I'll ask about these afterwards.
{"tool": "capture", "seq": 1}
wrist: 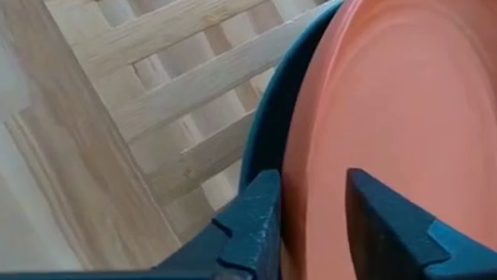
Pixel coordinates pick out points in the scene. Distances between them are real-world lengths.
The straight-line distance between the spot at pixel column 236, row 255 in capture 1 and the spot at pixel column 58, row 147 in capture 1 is 27.4 centimeters.
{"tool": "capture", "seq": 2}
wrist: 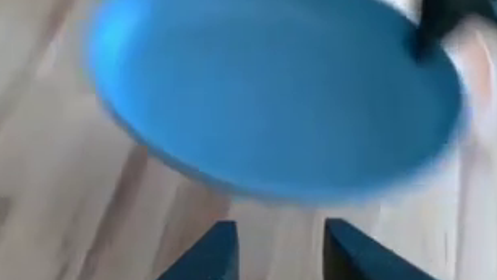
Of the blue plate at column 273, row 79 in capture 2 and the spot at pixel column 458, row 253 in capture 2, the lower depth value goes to the blue plate at column 273, row 79 in capture 2.
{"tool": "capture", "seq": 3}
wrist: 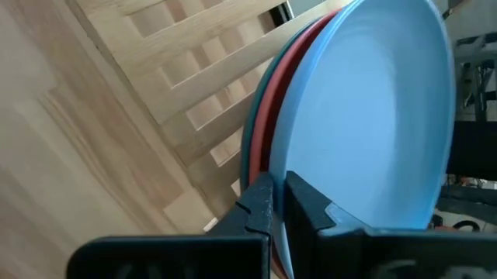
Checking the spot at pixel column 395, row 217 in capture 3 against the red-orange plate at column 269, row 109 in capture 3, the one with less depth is the red-orange plate at column 269, row 109 in capture 3.
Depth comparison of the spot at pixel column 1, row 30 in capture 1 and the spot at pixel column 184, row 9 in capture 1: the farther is the spot at pixel column 1, row 30 in capture 1.
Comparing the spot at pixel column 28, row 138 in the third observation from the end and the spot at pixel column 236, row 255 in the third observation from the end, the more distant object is the spot at pixel column 28, row 138 in the third observation from the end.
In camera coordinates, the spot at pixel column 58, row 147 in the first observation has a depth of 30.2 centimeters.
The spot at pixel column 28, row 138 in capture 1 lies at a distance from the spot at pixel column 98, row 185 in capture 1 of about 5.7 centimeters.
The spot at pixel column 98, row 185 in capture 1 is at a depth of 31.1 centimeters.
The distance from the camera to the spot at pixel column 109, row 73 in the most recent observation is 26.1 centimeters.
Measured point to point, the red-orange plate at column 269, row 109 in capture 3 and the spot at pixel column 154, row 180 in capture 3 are 23.0 centimeters apart.
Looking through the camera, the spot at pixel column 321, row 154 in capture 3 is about 15.4 centimeters away.
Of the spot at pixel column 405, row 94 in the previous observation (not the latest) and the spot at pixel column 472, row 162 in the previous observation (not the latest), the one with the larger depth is the spot at pixel column 472, row 162 in the previous observation (not the latest).
